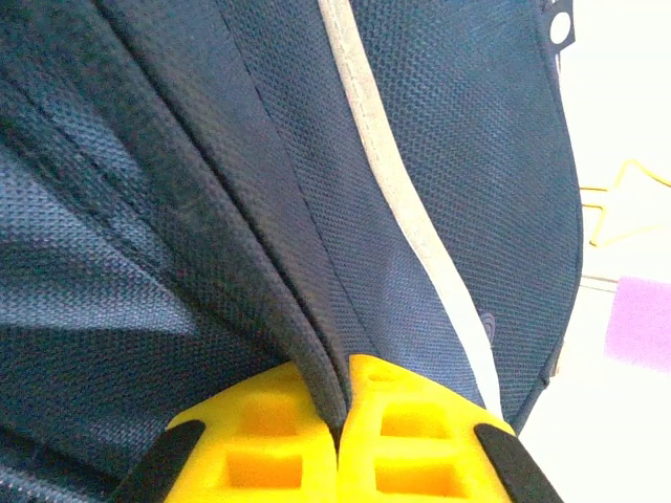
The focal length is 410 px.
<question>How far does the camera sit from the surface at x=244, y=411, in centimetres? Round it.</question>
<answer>7 centimetres</answer>
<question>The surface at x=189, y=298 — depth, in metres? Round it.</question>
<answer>0.07 metres</answer>
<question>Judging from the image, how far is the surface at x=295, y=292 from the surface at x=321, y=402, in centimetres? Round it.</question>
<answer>2 centimetres</answer>
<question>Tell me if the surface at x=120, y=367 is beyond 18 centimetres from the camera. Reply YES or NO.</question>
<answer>NO</answer>
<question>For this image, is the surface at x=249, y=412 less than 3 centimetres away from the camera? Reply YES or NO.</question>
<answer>NO</answer>
